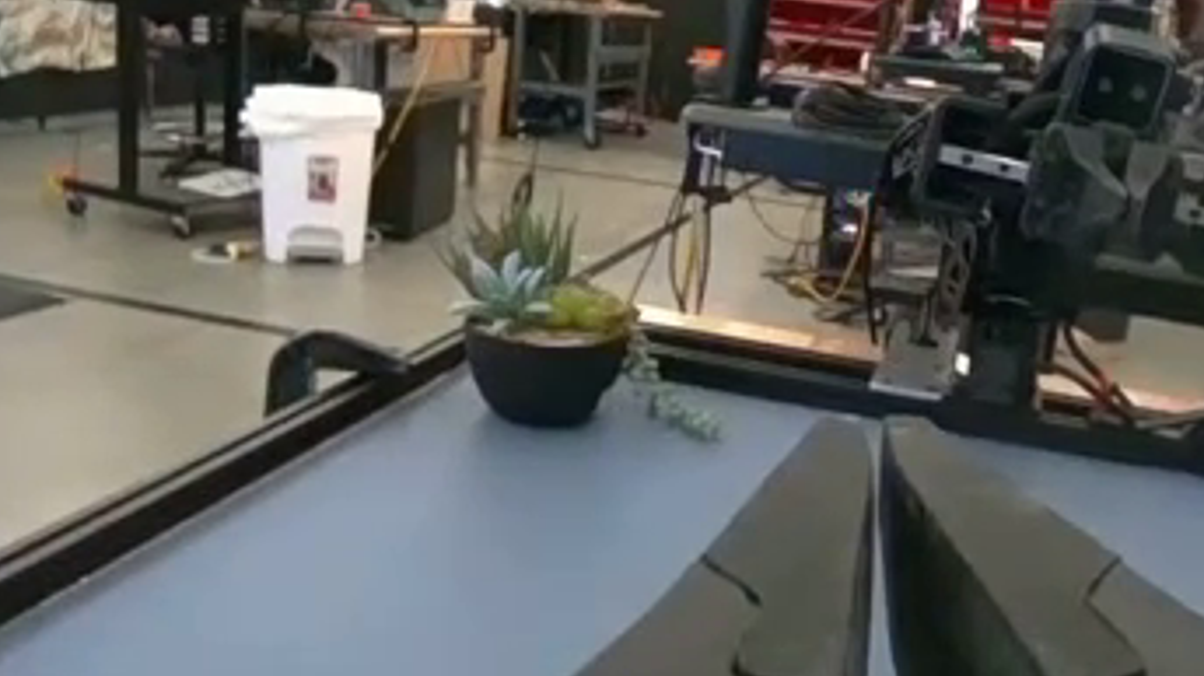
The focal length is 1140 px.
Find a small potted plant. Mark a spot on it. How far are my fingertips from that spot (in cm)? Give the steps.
Where the fingertips would meet: at (877, 465), depth ≈ 11.0 cm
Small potted plant: at (558, 341), depth ≈ 65.9 cm
Forward = object depth − fingertip depth = 65.9 − 11.0 = 54.9 cm
Right of the fingertips ≈ -13.5 cm
Down from the fingertips ≈ 2.4 cm
Distance = √(forward² + right² + down²) = √(54.9² + (-13.5)² + 2.4²) = 56.6 cm
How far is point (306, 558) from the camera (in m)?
0.503
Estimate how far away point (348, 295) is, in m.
3.870
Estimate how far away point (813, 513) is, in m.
0.083
